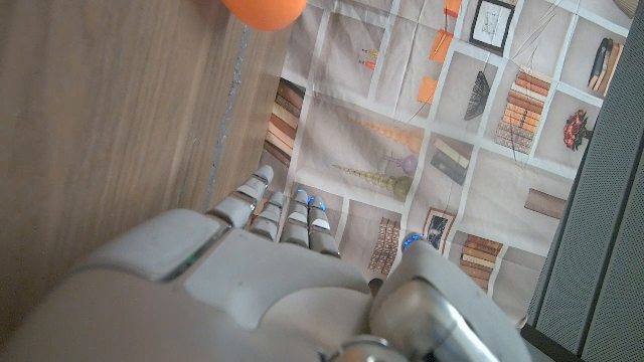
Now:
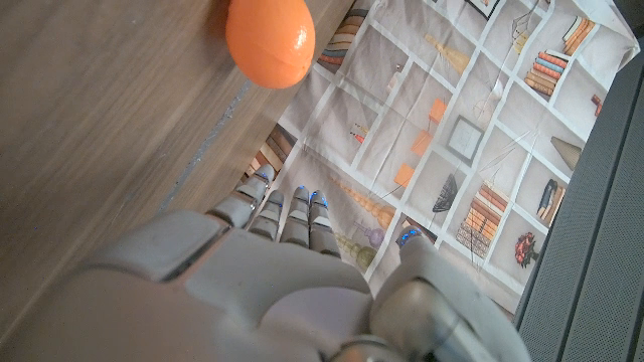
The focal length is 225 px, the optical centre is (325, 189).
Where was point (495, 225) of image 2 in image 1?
[538, 114]
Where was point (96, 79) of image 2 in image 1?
[114, 73]
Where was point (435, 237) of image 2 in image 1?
[471, 147]
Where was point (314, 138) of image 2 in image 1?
[322, 81]
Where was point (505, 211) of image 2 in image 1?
[549, 95]
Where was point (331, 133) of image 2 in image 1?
[339, 69]
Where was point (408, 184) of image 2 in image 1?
[432, 99]
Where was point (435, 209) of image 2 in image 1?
[467, 117]
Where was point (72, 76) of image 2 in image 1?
[95, 76]
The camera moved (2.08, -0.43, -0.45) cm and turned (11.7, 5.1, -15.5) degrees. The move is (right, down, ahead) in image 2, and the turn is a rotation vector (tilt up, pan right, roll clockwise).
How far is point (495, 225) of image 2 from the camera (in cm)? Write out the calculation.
Match in image 1: (538, 114)
Lens distortion: small
Corrected for the turn = (538, 114) rotated by (-11.7, -5.1, 15.5) degrees = (504, 216)
Shift in x = 504 - 495 = 9 px, too small to triangulate
Depth by eye: about 63.5 cm
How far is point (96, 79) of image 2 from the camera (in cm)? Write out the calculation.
Match in image 1: (114, 73)
Lens distortion: small, but non-square pixels can throw off triangulation
Depth by eye: about 11.7 cm
